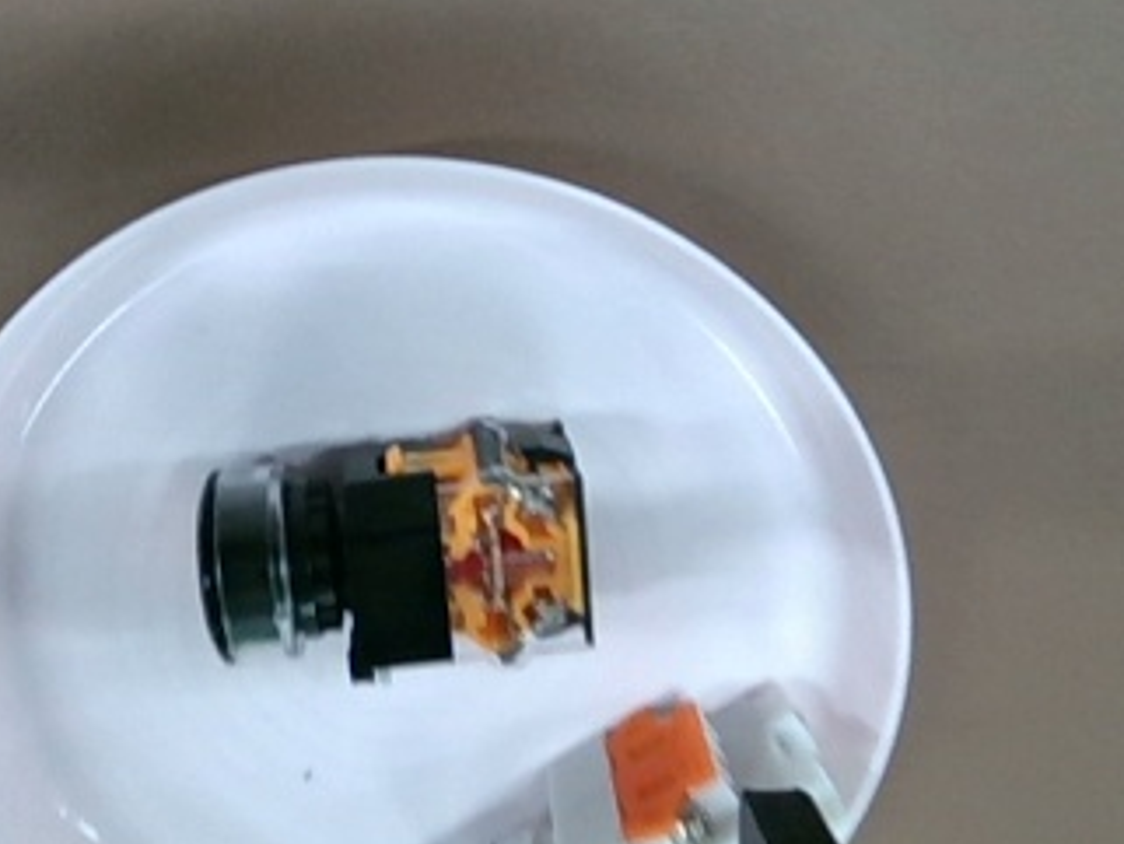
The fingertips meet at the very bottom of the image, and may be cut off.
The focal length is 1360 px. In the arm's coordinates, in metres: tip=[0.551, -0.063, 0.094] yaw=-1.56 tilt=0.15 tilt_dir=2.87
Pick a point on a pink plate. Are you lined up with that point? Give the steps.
Pink plate: at (106, 425)
Spot straight below the gripper: (376, 572)
Error right in the picture: about -0.053 m
Error up in the picture: about 0.016 m
Picture right, in the arm's axes = (cos(yaw), sin(yaw)) = (cos(-1.56), sin(-1.56)) = (0.011, -1.000)
Picture up, in the arm's axes = (-sin(yaw), cos(yaw)) = (1.000, 0.011)
Move = error right * picture right + error up * picture up = -0.053 * (0.011, -1.000) + 0.016 * (1.000, 0.011) = (0.015, 0.053) m
Target = tip + move = (0.551, -0.063) + (0.015, 0.053) = (0.566, -0.010) m
Distance to move = sqrt(0.015^2 + 0.053^2) = 0.055 m
Lined up (within 0.02 m)? 0.055 >= 0.02, so no
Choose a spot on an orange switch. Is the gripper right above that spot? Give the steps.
Orange switch: at (397, 555)
Spot straight below the gripper: (376, 572)
Error right in the picture: about 0.003 m
Error up in the picture: about 0.003 m
Picture right, in the arm's axes = (cos(yaw), sin(yaw)) = (cos(-1.56), sin(-1.56)) = (0.011, -1.000)
Picture up, in the arm's axes = (-sin(yaw), cos(yaw)) = (1.000, 0.011)
Move = error right * picture right + error up * picture up = 0.003 * (0.011, -1.000) + 0.003 * (1.000, 0.011) = (0.003, -0.003) m
Target = tip + move = (0.551, -0.063) + (0.003, -0.003) = (0.554, -0.066) m
Distance to move = sqrt(0.003^2 + (-0.003)^2) = 0.004 m
Lined up (within 0.02 m)? 0.004 < 0.02, so yes
